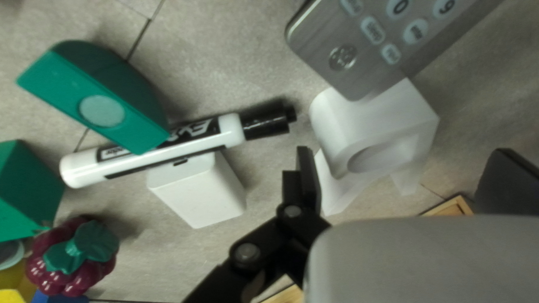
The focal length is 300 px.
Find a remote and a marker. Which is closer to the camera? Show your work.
Remote: at (348, 56), depth: about 11.4 cm
Marker: at (233, 130), depth: about 15.0 cm
Compare the depths: 11.4 < 15.0
Answer: remote
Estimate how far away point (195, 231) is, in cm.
24.9
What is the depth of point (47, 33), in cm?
11.5
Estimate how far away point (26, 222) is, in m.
0.15
